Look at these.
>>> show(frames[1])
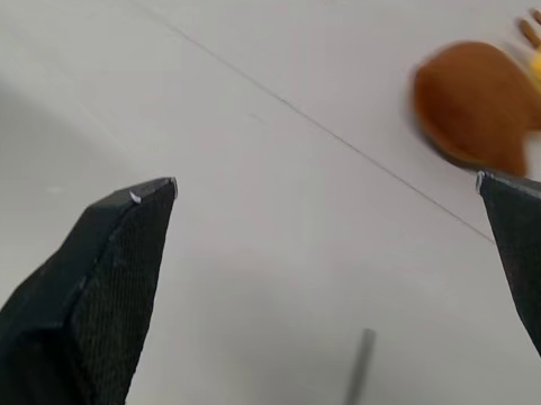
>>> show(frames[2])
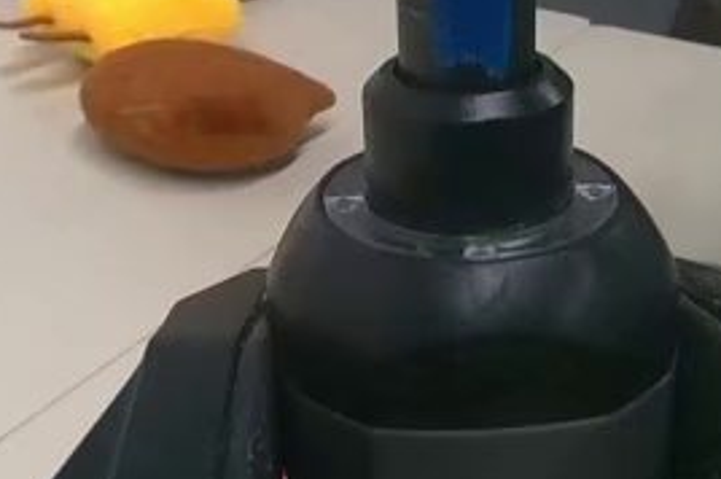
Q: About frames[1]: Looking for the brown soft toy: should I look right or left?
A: right
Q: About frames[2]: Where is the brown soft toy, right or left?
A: left
